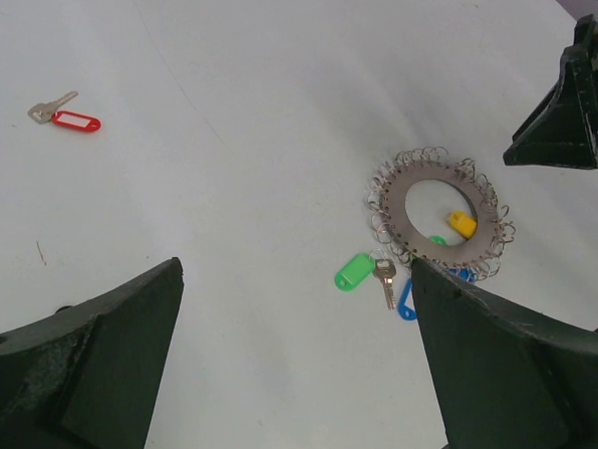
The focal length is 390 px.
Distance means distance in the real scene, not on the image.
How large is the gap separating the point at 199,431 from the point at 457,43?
0.59 meters

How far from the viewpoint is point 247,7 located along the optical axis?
520 millimetres

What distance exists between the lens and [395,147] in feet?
1.54

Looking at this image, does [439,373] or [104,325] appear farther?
[439,373]

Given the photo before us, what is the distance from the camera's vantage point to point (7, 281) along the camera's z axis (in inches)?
13.02

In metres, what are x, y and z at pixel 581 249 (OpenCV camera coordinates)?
(0.337, 0.030, 0.463)

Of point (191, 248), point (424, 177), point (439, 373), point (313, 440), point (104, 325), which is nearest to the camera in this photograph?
point (104, 325)

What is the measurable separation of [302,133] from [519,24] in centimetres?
44.7

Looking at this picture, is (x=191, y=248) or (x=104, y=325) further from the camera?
(x=191, y=248)

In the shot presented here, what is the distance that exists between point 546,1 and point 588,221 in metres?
0.43

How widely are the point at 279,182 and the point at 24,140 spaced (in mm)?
257

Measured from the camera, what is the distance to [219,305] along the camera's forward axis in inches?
14.05

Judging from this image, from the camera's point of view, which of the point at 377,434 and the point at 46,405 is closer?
the point at 46,405

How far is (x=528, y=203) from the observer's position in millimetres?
475

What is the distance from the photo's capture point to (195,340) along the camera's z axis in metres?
0.34

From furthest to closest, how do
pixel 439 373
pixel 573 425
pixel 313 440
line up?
pixel 313 440
pixel 439 373
pixel 573 425

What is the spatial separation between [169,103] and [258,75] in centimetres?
11.4

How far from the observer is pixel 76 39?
1.464ft

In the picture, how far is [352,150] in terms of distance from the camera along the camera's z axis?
0.46 m

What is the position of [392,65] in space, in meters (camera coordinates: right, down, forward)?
(0.127, -0.215, 0.527)

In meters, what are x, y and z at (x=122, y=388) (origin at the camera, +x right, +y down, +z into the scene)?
(-0.045, 0.042, 0.100)

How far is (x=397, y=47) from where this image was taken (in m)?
0.54

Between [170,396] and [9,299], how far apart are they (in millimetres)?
157
